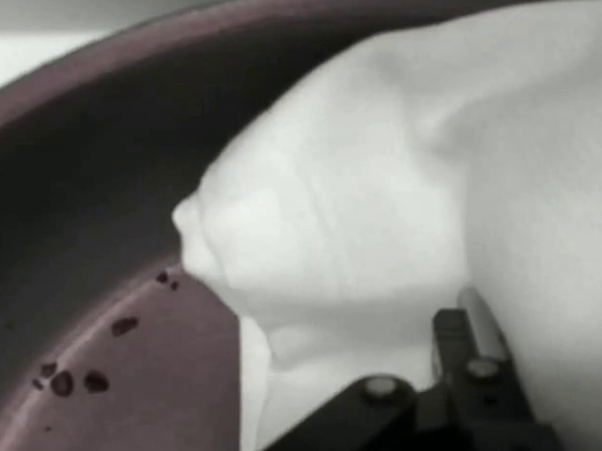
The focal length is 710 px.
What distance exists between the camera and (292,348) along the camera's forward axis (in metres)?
0.168

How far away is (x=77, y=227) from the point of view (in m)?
0.186

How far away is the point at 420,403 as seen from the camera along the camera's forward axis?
12.2cm

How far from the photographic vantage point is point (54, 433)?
0.202 m

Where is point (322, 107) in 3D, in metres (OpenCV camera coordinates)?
(0.005, -0.026, 0.158)

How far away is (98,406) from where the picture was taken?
7.95 inches

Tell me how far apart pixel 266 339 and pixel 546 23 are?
95mm

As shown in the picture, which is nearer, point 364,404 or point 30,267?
point 364,404

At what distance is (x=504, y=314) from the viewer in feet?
0.442

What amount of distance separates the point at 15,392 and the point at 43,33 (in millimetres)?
102

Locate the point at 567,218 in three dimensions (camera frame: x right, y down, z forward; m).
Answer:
(0.050, -0.001, 0.128)

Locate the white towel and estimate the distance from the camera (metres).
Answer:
[545,174], 0.133 metres

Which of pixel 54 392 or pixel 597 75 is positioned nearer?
pixel 597 75

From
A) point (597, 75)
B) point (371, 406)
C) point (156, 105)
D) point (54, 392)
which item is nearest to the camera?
point (371, 406)

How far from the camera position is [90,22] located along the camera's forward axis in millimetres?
216

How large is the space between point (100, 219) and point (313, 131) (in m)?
0.064

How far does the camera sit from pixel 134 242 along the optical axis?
19.6 centimetres

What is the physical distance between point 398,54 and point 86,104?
0.067m
